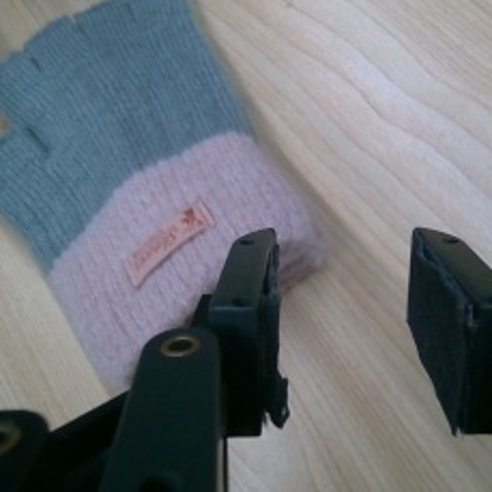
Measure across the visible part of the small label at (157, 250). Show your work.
Actual span ≈ 2.9 cm
Endpoints: (130, 273), (204, 211)
Apparent span = √((204 - 130)² + (273 - 211)²) = 97 px
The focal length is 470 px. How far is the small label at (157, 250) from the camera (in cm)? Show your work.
Depth = focal length · actual span / apparent span = 470 · 2.9 / 97 = 14.1 cm
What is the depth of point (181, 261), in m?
0.137
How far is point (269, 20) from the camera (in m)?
0.203
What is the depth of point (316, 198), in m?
0.178
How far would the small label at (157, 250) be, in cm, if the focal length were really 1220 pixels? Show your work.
Depth = focal length · actual span / apparent span = 1220 · 2.9 / 97 = 36.5 cm
